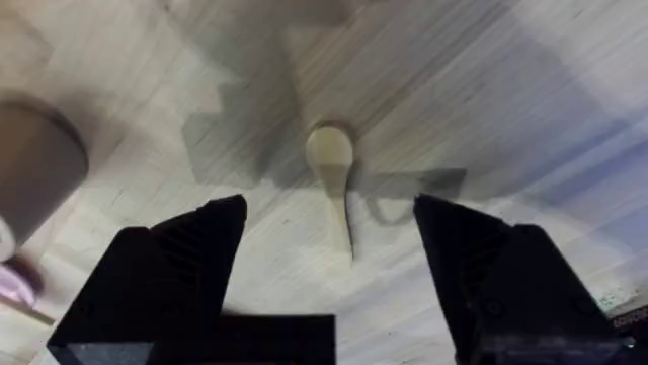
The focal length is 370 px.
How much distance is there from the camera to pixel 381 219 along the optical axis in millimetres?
227

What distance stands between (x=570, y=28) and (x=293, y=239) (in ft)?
0.604

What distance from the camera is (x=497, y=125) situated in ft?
0.602

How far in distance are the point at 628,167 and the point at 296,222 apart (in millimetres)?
185

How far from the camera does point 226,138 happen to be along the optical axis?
198 mm

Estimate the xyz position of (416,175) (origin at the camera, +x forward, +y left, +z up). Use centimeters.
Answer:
(20.5, -4.9, 0.1)

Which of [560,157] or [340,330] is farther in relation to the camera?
[340,330]

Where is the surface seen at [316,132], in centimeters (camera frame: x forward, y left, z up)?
(18.9, 0.6, 2.3)

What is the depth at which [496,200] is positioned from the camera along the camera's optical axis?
0.212 metres

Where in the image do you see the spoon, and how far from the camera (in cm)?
(334, 188), 20.9 cm

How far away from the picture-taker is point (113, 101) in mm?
189

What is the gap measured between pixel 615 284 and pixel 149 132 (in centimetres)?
30.9

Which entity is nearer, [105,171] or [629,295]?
[105,171]

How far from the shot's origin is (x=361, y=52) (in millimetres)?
166

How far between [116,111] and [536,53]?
0.670ft

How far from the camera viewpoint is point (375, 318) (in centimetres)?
29.2

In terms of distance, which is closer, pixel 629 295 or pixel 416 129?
pixel 416 129

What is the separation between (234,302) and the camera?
0.955 ft
